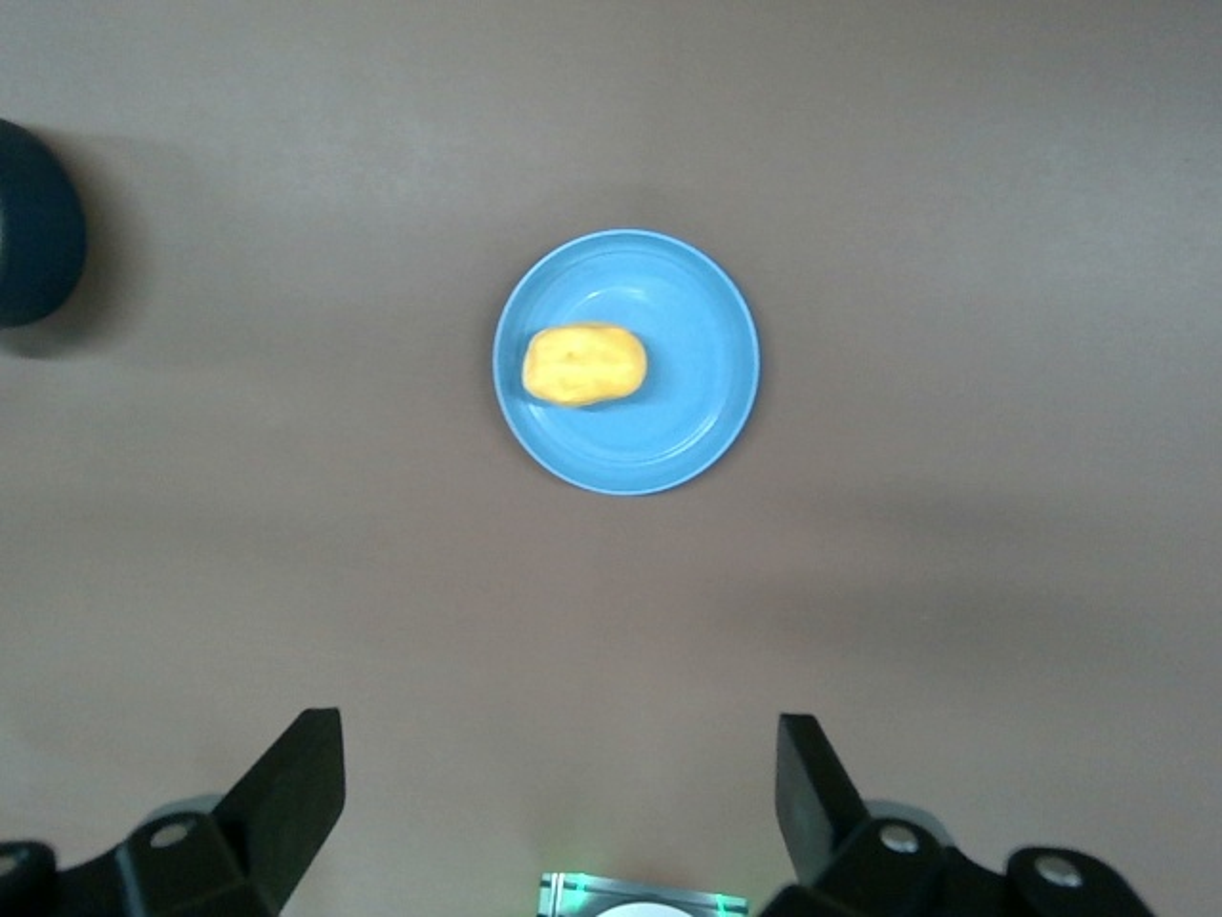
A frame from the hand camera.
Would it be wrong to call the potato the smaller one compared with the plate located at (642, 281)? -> No.
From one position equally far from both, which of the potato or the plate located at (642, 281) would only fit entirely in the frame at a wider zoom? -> The plate.
